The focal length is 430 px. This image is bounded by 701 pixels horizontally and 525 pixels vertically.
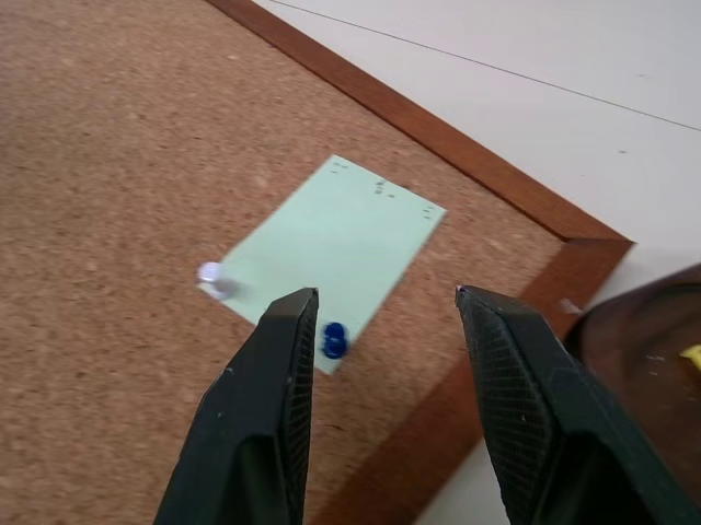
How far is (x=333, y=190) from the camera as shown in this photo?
0.158 m

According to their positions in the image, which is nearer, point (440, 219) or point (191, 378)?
point (191, 378)

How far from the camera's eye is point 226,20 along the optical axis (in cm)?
22.1

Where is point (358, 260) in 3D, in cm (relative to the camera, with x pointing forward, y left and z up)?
(14.1, -0.5, 0.1)

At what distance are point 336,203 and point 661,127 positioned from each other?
17.3 centimetres

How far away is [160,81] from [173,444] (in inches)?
6.11

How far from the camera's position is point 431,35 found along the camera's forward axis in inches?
9.51

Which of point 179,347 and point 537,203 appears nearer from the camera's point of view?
point 179,347

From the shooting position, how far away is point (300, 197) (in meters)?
0.156

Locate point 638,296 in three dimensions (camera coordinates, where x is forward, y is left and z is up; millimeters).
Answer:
(139, -96, -11)

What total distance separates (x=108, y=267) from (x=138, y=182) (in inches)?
1.45

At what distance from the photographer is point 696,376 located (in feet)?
0.408

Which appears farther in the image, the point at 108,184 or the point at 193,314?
the point at 108,184

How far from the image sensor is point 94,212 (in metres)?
0.145

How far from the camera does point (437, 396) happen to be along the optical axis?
0.117m

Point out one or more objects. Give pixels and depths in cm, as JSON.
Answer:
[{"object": "green note", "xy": [334, 245], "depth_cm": 14.4}, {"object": "cork board", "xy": [99, 164], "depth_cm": 15.8}, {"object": "dark brown tray", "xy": [647, 361], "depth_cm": 12.6}, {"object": "blue pushpin", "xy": [332, 342], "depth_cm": 11.6}]

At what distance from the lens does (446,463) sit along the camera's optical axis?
10.6 cm
